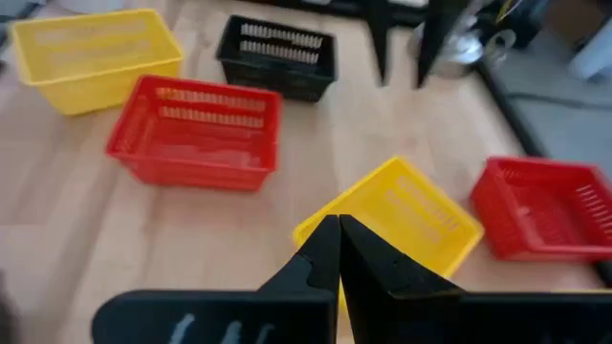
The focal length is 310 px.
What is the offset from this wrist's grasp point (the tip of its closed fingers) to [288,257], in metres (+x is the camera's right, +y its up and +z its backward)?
(-0.028, -0.061, -0.193)

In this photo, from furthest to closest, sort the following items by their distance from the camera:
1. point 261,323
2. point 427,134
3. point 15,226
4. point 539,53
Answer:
1. point 539,53
2. point 427,134
3. point 15,226
4. point 261,323

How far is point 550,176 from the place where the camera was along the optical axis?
38.1 cm

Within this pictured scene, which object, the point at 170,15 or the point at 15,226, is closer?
the point at 15,226

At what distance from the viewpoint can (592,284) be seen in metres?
0.346

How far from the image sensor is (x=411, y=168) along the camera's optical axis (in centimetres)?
32.1

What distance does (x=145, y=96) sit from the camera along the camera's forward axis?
328 mm

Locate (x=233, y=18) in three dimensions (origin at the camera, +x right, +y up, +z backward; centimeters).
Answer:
(-10.2, 22.0, -43.3)

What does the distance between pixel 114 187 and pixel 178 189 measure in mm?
61

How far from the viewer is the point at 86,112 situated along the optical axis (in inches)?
13.89

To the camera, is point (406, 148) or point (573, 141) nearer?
point (406, 148)

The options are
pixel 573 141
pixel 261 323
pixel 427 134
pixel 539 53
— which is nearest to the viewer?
pixel 261 323

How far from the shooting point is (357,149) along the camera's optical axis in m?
0.402

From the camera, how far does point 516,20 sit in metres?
2.433

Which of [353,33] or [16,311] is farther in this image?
[353,33]

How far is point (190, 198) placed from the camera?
1.042ft

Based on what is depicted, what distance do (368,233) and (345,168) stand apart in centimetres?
29.6

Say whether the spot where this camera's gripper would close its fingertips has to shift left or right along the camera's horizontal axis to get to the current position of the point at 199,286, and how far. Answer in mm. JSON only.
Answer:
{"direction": "left", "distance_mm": 104}

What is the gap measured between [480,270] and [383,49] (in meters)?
0.261

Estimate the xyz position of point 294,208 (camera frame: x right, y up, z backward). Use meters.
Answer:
(-0.013, -0.036, -0.335)

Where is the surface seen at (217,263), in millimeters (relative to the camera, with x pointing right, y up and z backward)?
(-82, -81, -285)

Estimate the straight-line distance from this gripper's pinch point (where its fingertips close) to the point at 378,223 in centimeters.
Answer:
24.6

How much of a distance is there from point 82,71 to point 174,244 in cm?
27.1

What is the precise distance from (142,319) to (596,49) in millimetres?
3533

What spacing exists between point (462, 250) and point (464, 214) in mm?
40

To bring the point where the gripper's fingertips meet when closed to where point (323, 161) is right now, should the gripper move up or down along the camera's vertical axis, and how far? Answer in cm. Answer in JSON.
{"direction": "up", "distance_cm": 3.6}

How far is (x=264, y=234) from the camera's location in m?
0.311
